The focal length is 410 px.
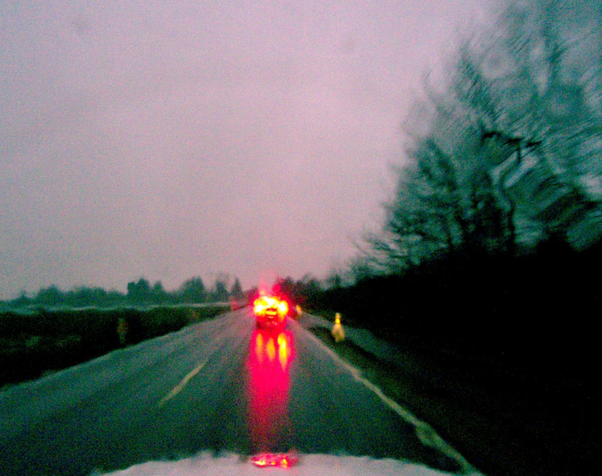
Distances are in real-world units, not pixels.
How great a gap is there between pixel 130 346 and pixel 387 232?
49.0 feet

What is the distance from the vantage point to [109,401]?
235 inches

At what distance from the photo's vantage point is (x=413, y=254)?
67.3 ft

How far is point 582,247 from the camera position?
503 inches

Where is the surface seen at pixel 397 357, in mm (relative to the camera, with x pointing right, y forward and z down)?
(2865, 12184, 3489)

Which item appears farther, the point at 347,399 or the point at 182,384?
the point at 182,384

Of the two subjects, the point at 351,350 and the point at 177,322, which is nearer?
the point at 351,350

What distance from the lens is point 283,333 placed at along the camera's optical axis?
2212 centimetres

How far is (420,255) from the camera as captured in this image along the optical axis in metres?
20.4

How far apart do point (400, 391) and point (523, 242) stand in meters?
9.33

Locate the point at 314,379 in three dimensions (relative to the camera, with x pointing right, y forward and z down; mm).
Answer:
(260, 7610, 2632)

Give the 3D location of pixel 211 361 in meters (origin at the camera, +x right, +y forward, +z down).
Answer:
(-2.22, 9.88, 3.02)

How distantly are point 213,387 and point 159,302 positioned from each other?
2862 centimetres

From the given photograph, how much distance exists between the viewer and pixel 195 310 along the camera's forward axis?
34097mm

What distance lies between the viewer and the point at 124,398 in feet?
20.0

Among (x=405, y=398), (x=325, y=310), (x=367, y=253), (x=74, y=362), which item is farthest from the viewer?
(x=367, y=253)

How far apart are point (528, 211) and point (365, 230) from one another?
18.4 meters

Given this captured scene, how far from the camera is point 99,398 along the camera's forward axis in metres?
5.92

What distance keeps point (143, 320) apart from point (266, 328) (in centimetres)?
1072

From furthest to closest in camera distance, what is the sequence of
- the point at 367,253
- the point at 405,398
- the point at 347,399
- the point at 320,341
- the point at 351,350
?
1. the point at 367,253
2. the point at 320,341
3. the point at 351,350
4. the point at 405,398
5. the point at 347,399

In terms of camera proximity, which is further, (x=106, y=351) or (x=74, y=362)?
(x=106, y=351)

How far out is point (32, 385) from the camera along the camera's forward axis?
781 centimetres

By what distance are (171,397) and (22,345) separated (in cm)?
2556
